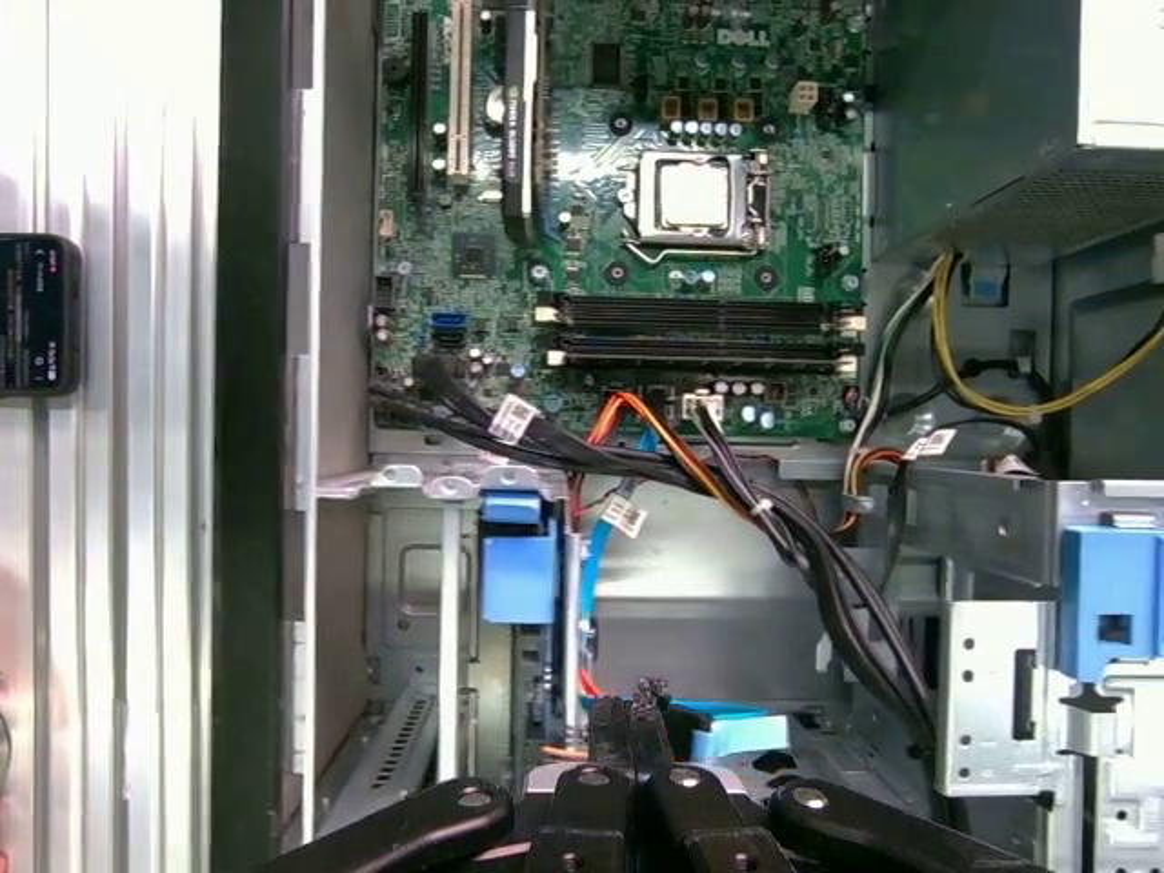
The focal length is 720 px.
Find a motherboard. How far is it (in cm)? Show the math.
Pixel: (621, 182)
Edge pixels: (379, 209), (863, 220)
Apparent size = √((863 - 379)² + (220 - 209)²) = 484 px
True size ≈ 24.4 cm
Depth = focal length × true size / apparent size = 720 × 24.4 / 484 = 36.3 cm
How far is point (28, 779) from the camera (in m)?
0.370
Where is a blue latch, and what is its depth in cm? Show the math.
Pixel: (1113, 568)
Edge pixels: (1110, 528), (1110, 661)
Apparent size = 661 - 528 = 133 px
True size ≈ 4.0 cm
Depth = focal length × true size / apparent size = 720 × 4.0 / 133 = 21.7 cm
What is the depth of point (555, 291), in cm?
34.4
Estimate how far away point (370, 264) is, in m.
0.353
